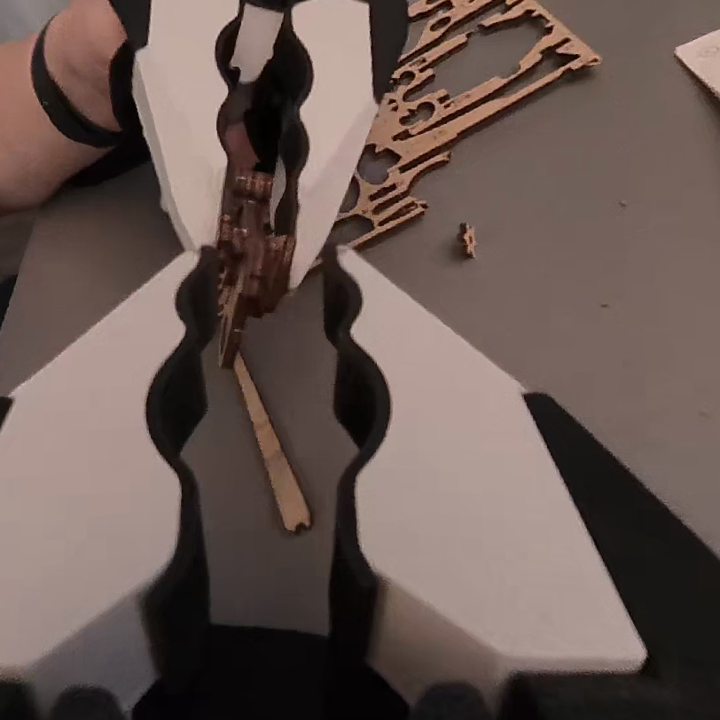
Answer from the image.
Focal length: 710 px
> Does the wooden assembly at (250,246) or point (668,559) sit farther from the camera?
wooden assembly at (250,246)
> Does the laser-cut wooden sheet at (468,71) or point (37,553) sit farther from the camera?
laser-cut wooden sheet at (468,71)
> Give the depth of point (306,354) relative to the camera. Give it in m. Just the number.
0.258
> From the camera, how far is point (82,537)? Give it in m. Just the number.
0.073
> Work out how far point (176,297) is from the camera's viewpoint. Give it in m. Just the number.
0.112
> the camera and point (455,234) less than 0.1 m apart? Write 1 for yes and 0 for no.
0
